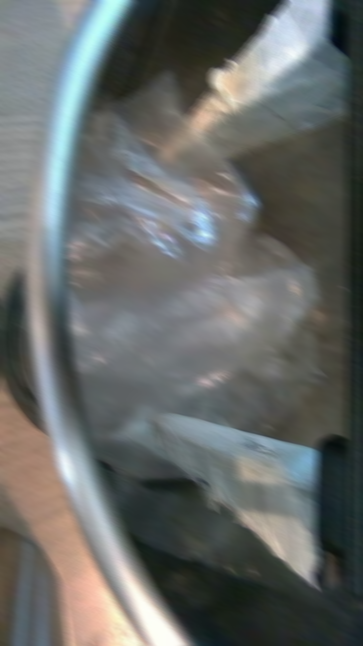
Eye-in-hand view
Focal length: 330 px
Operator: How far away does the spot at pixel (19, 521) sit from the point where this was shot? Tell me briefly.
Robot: 30.8 centimetres or so.
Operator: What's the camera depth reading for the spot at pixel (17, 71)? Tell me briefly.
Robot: It's about 34.8 centimetres away.
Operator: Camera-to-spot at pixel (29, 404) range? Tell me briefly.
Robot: That's 30.4 centimetres.
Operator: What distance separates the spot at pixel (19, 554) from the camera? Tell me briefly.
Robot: 30.5 centimetres.
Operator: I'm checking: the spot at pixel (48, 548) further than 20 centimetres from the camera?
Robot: yes
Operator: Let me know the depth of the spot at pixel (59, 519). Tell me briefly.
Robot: Close to 32.4 centimetres.
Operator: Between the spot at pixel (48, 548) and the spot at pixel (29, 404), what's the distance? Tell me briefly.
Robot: Looks like 14.7 centimetres.
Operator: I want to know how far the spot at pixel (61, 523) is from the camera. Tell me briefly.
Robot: 32.4 centimetres from the camera.
